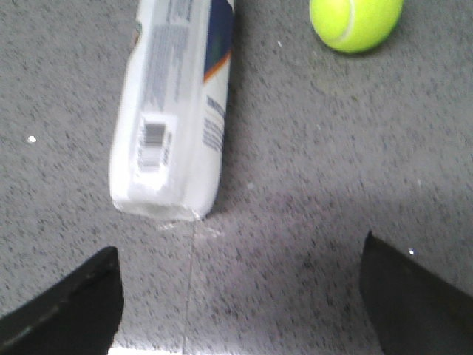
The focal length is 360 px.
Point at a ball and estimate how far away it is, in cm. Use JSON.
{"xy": [352, 26], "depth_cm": 26.1}
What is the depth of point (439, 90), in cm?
28.2
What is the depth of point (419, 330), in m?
0.083
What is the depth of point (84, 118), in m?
0.318
